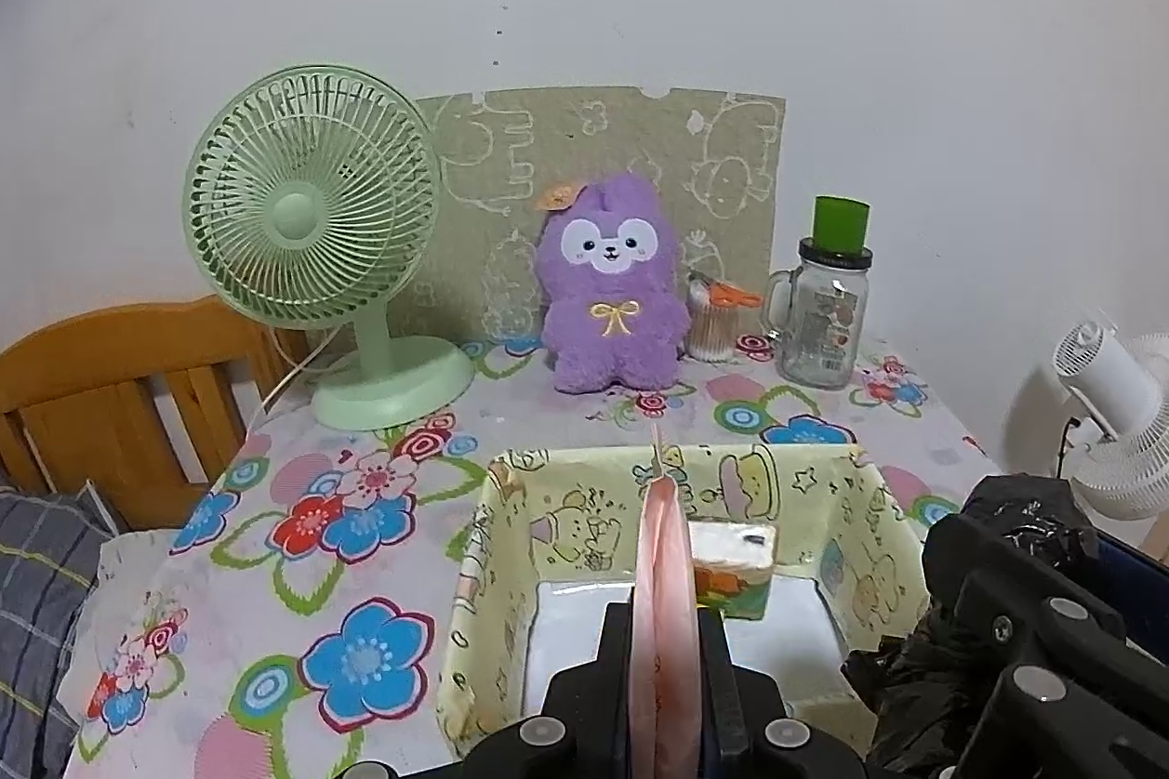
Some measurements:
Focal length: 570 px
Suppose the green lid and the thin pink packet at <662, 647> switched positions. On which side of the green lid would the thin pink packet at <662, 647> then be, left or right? Right.
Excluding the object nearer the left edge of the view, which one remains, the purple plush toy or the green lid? The green lid.
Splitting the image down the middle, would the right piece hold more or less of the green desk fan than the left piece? Less.
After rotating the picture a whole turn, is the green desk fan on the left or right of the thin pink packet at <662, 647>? Left.
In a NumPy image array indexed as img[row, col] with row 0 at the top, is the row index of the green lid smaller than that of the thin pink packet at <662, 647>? Yes.
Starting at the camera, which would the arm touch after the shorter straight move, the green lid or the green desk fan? The green desk fan.
